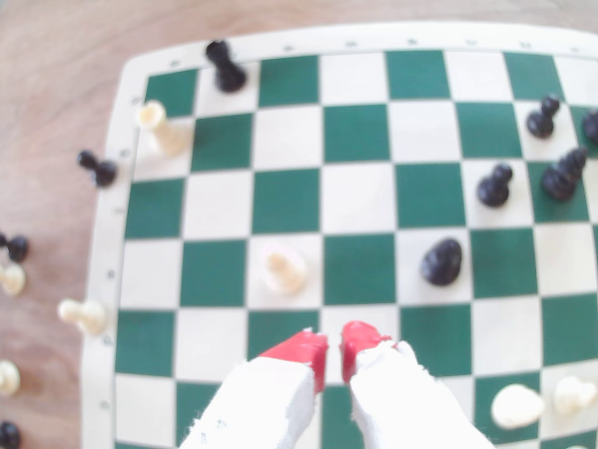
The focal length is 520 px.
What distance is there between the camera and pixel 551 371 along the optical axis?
22.0 centimetres

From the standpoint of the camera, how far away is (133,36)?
1.080 feet

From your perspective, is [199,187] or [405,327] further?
[199,187]

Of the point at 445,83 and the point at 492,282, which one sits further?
the point at 445,83

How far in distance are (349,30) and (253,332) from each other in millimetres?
190

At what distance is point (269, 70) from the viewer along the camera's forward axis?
0.299m

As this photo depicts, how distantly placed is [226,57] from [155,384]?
18.2 cm

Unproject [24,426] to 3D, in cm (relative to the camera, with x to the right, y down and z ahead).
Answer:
(-17.0, 12.5, 25.1)

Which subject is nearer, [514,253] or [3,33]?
[514,253]

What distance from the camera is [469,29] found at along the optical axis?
0.946 feet

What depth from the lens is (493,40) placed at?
28.4cm

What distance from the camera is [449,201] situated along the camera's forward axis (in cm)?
25.7

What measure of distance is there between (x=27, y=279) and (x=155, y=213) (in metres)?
0.100

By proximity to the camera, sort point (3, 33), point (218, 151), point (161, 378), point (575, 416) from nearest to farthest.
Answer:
point (575, 416), point (161, 378), point (218, 151), point (3, 33)

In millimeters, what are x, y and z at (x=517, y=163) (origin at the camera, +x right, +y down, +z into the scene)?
(120, -34, 257)

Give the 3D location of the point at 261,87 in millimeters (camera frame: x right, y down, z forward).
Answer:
(-22, -82, 296)

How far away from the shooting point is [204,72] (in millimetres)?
306

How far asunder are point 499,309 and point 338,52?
0.175 metres

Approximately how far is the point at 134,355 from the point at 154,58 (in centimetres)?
19.3

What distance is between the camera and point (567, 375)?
0.217 metres

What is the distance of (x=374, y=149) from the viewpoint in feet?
0.893

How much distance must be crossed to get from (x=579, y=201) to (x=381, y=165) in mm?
116

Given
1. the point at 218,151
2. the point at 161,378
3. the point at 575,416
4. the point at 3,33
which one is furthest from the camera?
the point at 3,33
